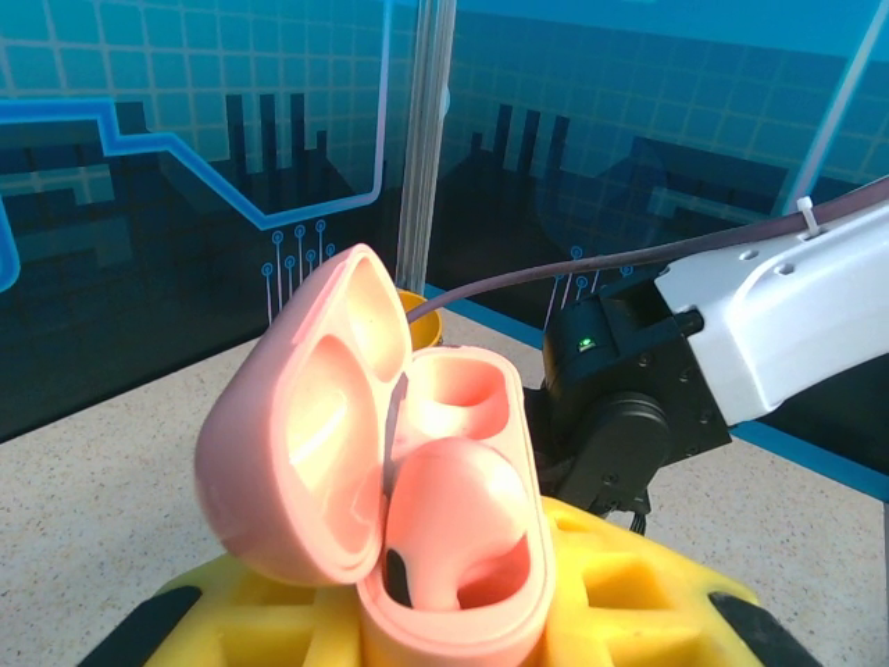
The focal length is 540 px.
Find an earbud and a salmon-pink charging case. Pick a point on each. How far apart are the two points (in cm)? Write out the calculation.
Earbud: at (461, 503), depth ≈ 6.4 cm
Salmon-pink charging case: at (297, 434), depth ≈ 5.9 cm
Difference across the image ≈ 2.0 cm
Depth difference = 6.4 − 5.9 = 0.5 cm
Total distance = √(difference across the image² + depth difference²) = √(2.0² + 0.5²) = 2.1 cm
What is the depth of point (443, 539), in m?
0.064
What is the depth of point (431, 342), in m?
0.610
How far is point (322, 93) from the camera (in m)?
0.662
